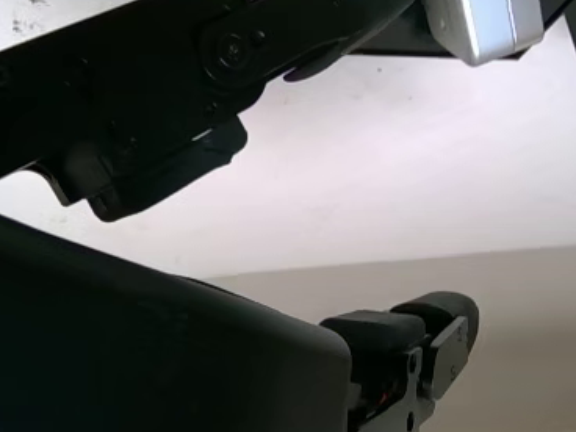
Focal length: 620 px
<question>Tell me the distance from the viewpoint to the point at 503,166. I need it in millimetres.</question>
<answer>477mm</answer>
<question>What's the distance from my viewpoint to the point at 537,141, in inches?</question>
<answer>17.0in</answer>
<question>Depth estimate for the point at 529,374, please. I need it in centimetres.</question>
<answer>73.7cm</answer>
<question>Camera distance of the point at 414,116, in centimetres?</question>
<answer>37.5cm</answer>
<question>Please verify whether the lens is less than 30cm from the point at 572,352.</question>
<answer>no</answer>
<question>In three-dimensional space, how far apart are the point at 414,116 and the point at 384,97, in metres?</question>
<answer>0.037m</answer>
